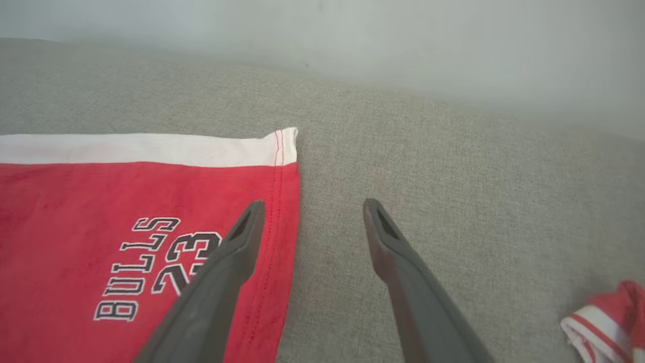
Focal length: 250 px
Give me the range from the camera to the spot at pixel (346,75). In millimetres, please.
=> 357
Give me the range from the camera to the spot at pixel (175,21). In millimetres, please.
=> 357
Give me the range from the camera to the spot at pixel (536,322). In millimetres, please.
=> 129
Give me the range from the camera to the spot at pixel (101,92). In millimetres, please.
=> 240
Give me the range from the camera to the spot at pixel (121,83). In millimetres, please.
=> 247
